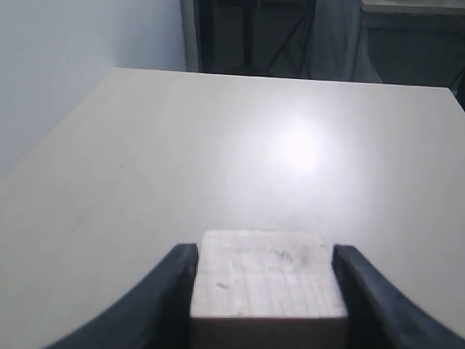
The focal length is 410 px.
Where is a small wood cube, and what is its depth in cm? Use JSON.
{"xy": [269, 315], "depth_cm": 8.4}
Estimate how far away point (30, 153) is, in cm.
60.8
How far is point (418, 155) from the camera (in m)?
0.630
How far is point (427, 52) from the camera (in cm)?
199.4
